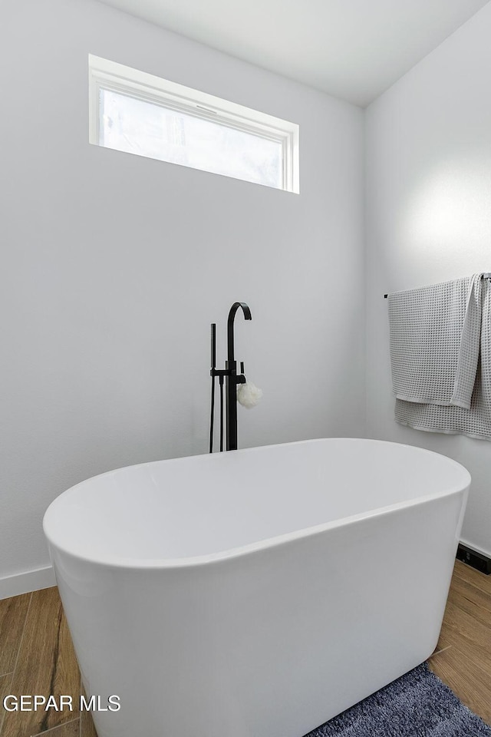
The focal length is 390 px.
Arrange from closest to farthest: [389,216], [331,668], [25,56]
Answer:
[331,668], [25,56], [389,216]

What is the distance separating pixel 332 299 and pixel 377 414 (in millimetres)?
824

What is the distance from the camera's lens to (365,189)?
2.69 m

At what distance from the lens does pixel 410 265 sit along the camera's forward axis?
2355 millimetres

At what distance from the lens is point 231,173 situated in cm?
231

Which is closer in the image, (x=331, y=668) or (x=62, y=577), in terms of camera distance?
(x=62, y=577)

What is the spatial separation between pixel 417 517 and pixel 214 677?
0.70 m

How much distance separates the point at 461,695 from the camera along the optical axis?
47.1 inches

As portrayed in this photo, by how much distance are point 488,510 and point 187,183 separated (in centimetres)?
226

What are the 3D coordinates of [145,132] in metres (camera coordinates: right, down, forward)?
(-0.53, -1.26, 2.10)

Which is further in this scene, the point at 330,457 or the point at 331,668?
the point at 330,457

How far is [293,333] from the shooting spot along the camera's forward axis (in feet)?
7.80

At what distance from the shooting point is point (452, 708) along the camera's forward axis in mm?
1145

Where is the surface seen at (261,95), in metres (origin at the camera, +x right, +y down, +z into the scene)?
(0.10, -1.59, 2.29)

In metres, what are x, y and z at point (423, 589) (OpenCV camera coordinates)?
(0.57, 0.70, 1.25)

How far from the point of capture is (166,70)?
202 cm

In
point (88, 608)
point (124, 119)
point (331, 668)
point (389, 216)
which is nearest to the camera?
point (88, 608)

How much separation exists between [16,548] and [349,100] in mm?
3173

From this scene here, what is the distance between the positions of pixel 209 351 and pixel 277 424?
0.61 m

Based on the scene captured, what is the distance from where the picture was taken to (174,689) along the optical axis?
876mm

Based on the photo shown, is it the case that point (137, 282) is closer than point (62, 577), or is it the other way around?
point (62, 577)

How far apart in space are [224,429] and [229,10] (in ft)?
6.83

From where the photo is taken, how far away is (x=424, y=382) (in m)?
2.19
